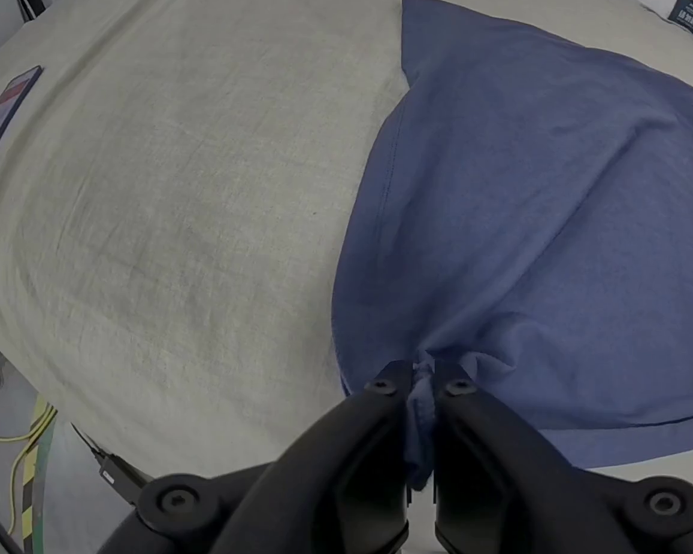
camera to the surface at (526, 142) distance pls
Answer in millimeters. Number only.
222

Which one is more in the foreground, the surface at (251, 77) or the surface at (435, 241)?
surface at (435, 241)

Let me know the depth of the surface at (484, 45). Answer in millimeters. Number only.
281

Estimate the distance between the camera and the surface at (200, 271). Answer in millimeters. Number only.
189

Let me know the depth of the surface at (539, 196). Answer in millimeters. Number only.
198

